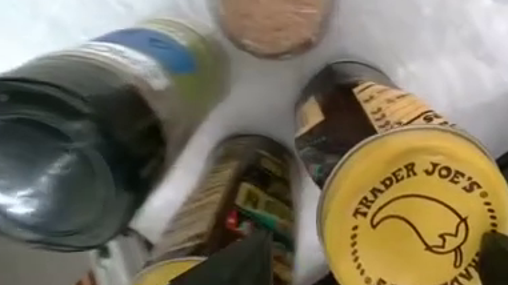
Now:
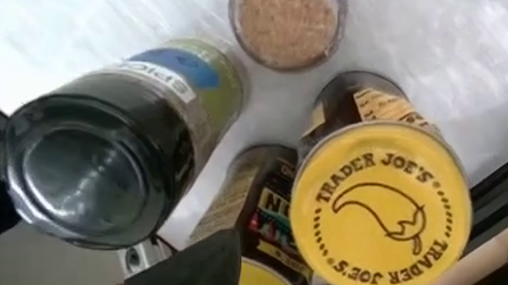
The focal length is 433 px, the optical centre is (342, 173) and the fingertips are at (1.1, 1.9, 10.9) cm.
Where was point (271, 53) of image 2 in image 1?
[253, 38]
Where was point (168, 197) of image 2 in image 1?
[134, 194]
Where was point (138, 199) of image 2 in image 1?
[99, 198]
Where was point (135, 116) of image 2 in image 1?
[99, 106]
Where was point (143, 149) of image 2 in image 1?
[105, 144]
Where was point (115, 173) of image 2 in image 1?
[75, 170]
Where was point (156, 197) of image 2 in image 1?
[119, 196]
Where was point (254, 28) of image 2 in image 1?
[235, 10]
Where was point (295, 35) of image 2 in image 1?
[280, 19]
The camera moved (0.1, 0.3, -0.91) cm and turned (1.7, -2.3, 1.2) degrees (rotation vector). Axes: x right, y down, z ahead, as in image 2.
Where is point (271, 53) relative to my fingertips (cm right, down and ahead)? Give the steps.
Same point in image 1: (253, 38)
Lens distortion: small
With the camera's turn undone = (253, 38) rotated by (-1.7, 2.3, -1.2) degrees = (269, 55)
Shift in x = 269 - 271 = -2 px, too small to triangulate
Estimated depth ~ 14.1 cm
Right of the camera = (x - centre x) * depth / focal length = (271 - 342) * 14.1 / 433 = -2.3 cm
Down from the camera = (y - centre y) * depth / focal length = (53 - 173) * 14.1 / 433 = -3.9 cm
From the fingertips = (right, down, depth) - fingertips = (-2.3, -3.9, 14.1) - (1.1, 1.9, 10.9) = (-3.4, -5.8, 3.2) cm
Would closing now pinch that exact spot? no
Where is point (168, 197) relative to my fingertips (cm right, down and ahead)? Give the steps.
Same point in image 1: (134, 194)
Lens distortion: small
With the camera's turn undone = (134, 194) rotated by (-1.7, 2.3, -1.2) degrees = (155, 211)
Shift in y = 211 - 197 = 14 px
Pixels from centre = 211 - 173 = 38 px
Depth = (focal length * move down - pixels from centre * move ahead) / shift = (433 * 0.3 - 38 * (-0.91)) / 14 = (129.9 - (-34.58)) / 14 = 164.48 / 14 = 11.7 cm
Right of the camera = (x - centre x) * depth / focal length = (168 - 342) * 11.7 / 433 = -4.7 cm
Down from the camera = (y - centre y) * depth / focal length = (197 - 173) * 11.7 / 433 = 0.6 cm
From the fingertips = (right, down, depth) - fingertips = (-4.7, 0.6, 11.7) - (1.1, 1.9, 10.9) = (-5.8, -1.3, 0.8) cm
Would closing now pinch that exact spot? no
